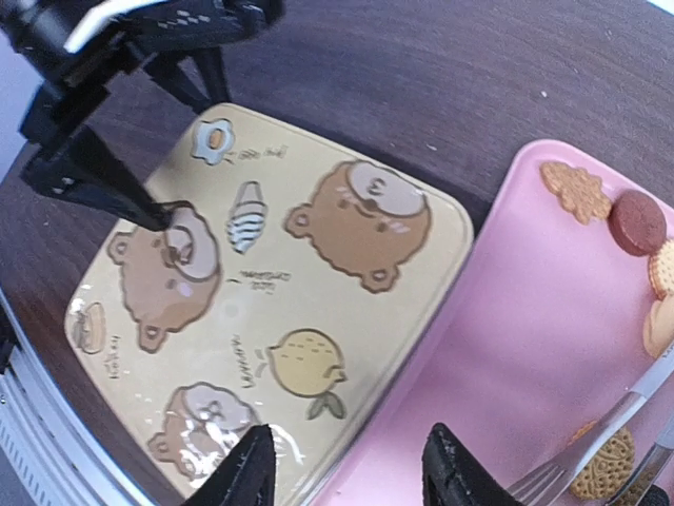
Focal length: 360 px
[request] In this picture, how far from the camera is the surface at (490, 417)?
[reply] Maybe 172 millimeters.
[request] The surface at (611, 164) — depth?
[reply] That's 208 millimeters.
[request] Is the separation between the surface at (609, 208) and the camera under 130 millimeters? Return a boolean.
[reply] False
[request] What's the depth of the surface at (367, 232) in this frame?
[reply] 154 millimeters.
